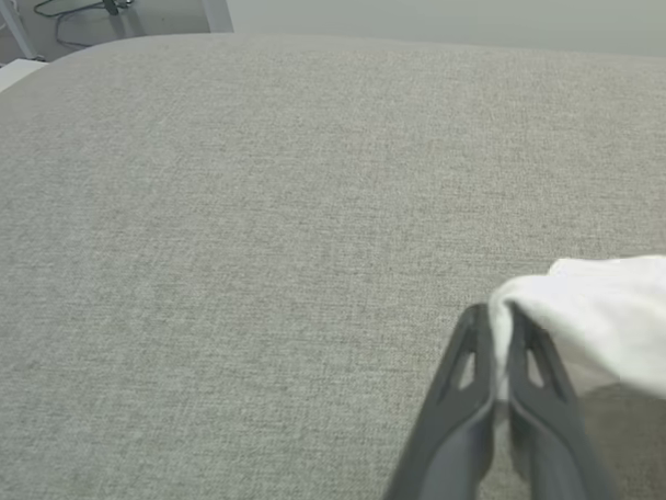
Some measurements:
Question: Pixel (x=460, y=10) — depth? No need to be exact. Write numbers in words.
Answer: sixty centimetres

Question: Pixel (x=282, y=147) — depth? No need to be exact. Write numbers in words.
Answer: twenty-nine centimetres

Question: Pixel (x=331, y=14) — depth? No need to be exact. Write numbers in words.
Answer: sixty-five centimetres

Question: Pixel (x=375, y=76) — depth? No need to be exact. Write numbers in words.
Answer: thirty-four centimetres

